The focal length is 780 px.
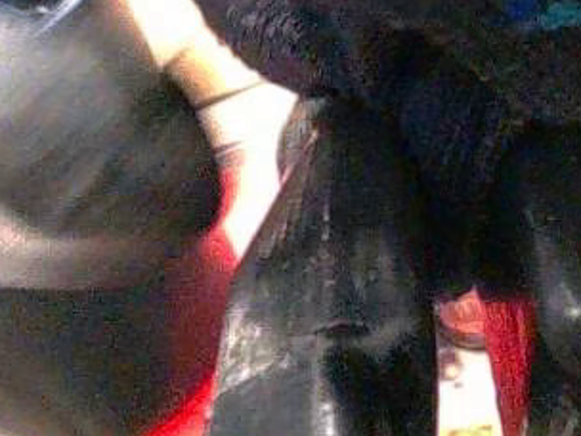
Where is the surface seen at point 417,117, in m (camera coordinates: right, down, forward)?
(0.012, -0.010, 0.071)

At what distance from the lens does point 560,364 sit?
0.199 feet

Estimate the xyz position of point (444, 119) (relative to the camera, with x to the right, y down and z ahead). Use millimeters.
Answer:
(14, -9, 70)

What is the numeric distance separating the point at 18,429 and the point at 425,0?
47.0 centimetres

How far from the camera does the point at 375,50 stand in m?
0.070

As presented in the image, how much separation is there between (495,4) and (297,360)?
0.099ft

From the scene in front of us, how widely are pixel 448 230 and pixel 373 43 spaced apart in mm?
20

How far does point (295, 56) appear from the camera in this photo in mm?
77

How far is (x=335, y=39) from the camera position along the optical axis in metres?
0.073

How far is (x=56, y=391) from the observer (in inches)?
18.08

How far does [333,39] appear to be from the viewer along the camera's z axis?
0.073 meters

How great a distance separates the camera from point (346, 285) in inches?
2.41

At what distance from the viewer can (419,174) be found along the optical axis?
0.238ft

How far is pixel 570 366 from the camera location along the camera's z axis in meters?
0.060

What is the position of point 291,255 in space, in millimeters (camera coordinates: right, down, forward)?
(0, 3, 65)
